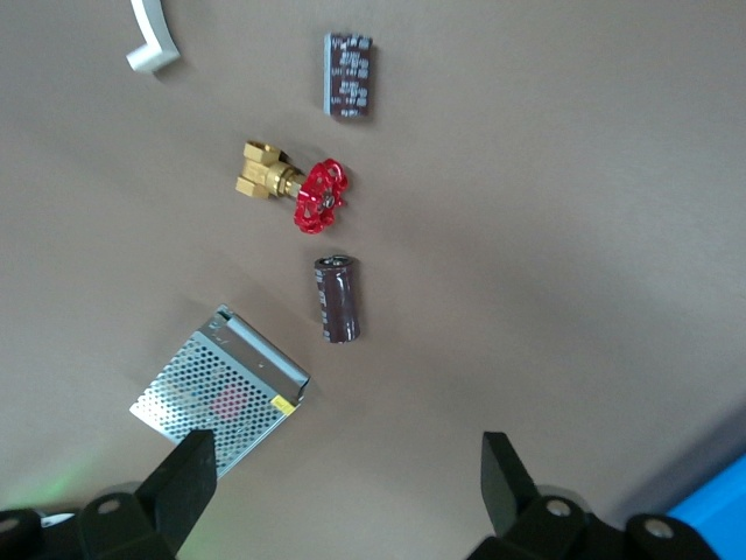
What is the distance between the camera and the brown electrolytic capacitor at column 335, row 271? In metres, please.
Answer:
The brown electrolytic capacitor at column 335, row 271 sits about 0.33 metres away.
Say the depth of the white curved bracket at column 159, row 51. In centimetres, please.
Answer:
Maybe 28 centimetres.
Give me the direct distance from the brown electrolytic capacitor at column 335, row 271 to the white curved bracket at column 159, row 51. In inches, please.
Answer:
roughly 7 inches
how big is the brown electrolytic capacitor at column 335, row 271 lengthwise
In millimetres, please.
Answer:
I'd put the brown electrolytic capacitor at column 335, row 271 at 66 millimetres.
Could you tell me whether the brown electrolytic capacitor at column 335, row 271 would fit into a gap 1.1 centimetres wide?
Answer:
no
